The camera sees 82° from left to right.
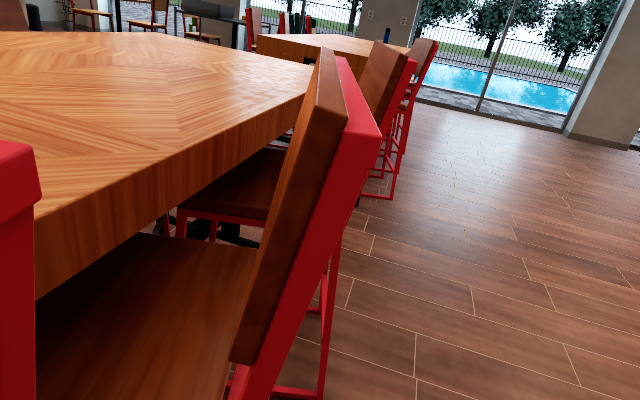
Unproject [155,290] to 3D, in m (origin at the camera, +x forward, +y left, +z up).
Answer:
(0.542, 0.243, -0.133)

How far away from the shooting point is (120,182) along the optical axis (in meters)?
0.335

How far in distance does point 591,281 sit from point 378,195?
127.8cm

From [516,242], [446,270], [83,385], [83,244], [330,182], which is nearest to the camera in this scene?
[330,182]

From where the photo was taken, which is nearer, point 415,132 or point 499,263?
point 499,263

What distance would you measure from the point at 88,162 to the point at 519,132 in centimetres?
591.3

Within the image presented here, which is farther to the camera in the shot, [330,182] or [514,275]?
[514,275]

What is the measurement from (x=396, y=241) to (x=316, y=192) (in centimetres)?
189.3

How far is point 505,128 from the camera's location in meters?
5.390

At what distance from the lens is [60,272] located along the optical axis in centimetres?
29.7

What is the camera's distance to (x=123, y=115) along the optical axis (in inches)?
19.16

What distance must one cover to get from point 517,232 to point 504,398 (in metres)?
1.399

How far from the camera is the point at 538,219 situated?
8.637ft

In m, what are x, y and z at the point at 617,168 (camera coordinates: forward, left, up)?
(4.369, -3.534, 0.374)

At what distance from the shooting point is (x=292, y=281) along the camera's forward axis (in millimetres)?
231

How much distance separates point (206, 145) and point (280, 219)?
0.954 feet

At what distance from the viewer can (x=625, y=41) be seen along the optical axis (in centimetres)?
488.4

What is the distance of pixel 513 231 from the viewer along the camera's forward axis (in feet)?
7.851

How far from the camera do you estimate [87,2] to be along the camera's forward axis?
6.726 meters

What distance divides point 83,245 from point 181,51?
89.0cm

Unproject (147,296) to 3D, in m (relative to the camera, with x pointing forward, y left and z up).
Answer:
(0.530, 0.248, -0.139)

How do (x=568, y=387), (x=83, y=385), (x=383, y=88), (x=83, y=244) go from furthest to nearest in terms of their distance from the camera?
1. (x=568, y=387)
2. (x=383, y=88)
3. (x=83, y=385)
4. (x=83, y=244)

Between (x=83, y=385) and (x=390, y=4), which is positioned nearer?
(x=83, y=385)
